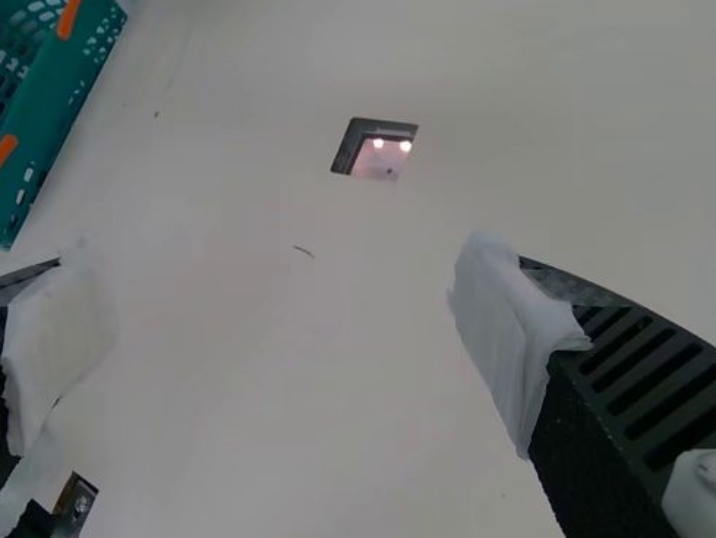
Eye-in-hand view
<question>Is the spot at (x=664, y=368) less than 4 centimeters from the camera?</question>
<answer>Nope</answer>
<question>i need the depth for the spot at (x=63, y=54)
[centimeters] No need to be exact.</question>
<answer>That's 61 centimeters.</answer>
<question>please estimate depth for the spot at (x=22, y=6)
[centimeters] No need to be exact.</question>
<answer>About 74 centimeters from the camera.</answer>
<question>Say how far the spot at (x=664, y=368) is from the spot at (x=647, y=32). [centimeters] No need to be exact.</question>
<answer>Around 39 centimeters, point to point.</answer>
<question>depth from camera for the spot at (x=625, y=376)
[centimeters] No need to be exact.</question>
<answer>7 centimeters or so.</answer>
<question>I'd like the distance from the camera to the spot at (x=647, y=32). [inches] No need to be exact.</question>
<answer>About 16 inches from the camera.</answer>
